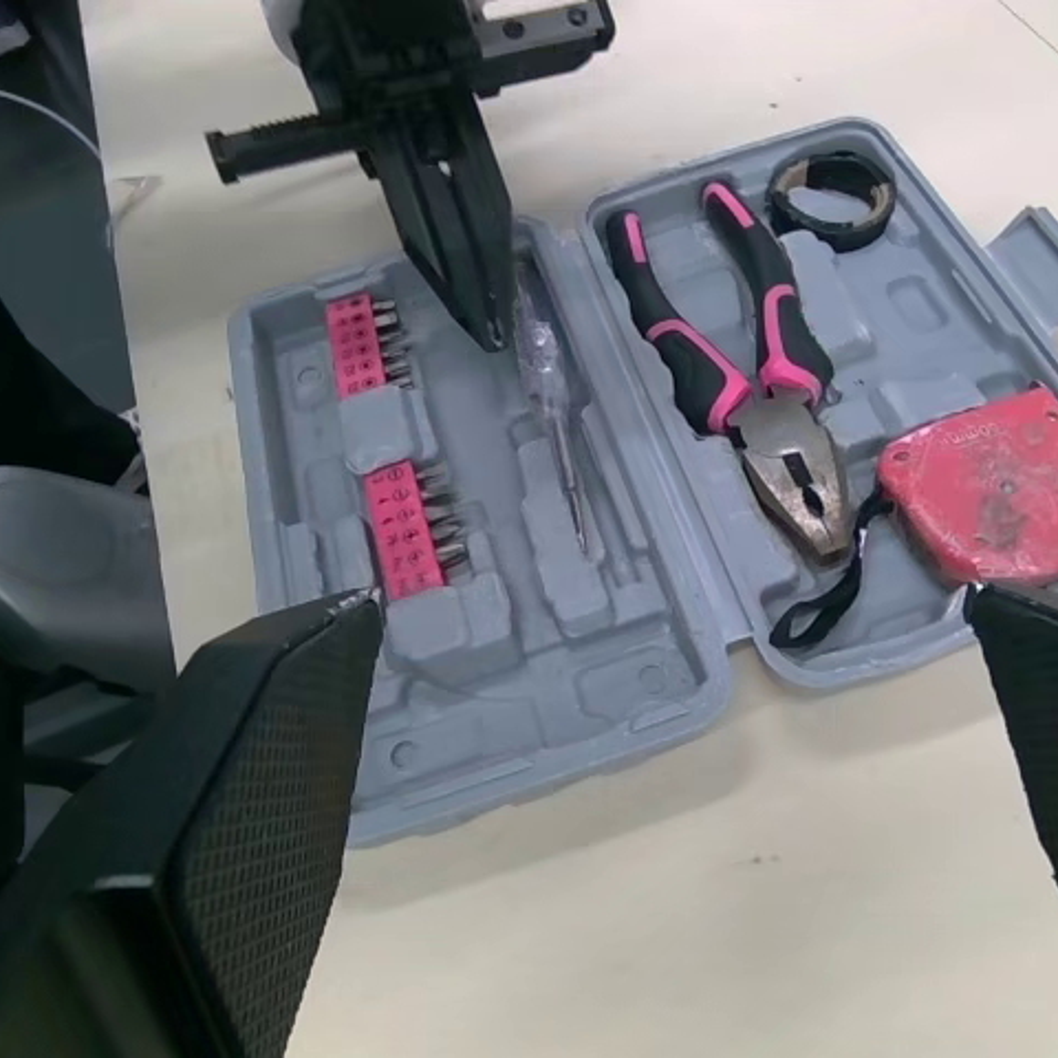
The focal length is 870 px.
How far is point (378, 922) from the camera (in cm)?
21.6
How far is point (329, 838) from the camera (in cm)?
8.3
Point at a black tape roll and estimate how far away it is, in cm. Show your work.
Position in the image: (849, 175)
Opposite edges: (771, 180), (891, 215)
Apparent span = √((891 - 771)² + (215 - 180)²) = 125 px
Real span ≈ 4.5 cm
Depth = focal length · real span / apparent span = 870 · 4.5 / 125 = 31.3 cm
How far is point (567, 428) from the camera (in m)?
0.271
